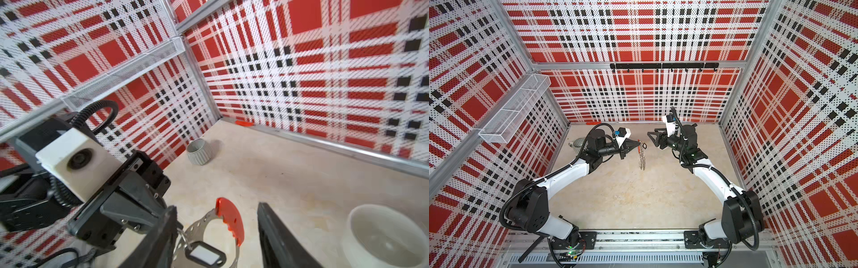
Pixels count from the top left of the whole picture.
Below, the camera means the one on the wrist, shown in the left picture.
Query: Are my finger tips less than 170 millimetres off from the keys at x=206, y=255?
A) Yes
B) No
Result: A
